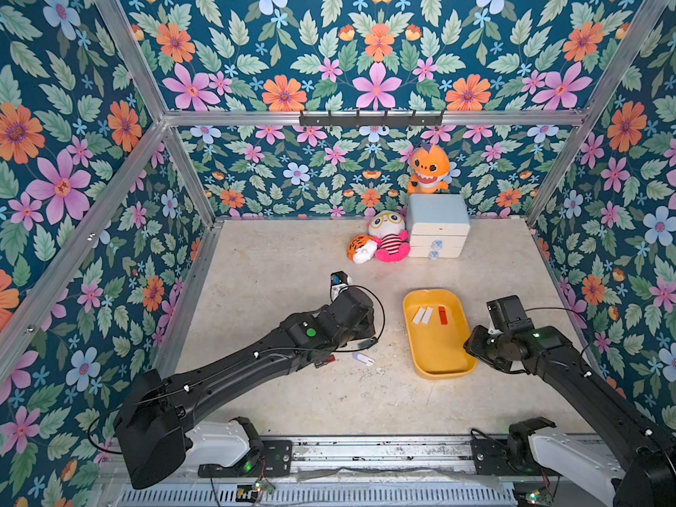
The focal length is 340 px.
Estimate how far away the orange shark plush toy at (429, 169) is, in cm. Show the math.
Opposite edges: (411, 169), (447, 169)
True size ≈ 10.6 cm
Apparent size = 447 - 411 = 36 px
Depth = focal length × true size / apparent size = 340 × 10.6 / 36 = 100.1 cm
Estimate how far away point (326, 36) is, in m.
0.802
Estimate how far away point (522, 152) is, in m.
1.063
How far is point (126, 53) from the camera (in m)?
0.810
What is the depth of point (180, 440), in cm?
41.5
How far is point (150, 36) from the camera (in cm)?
80.7
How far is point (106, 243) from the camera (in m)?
0.779
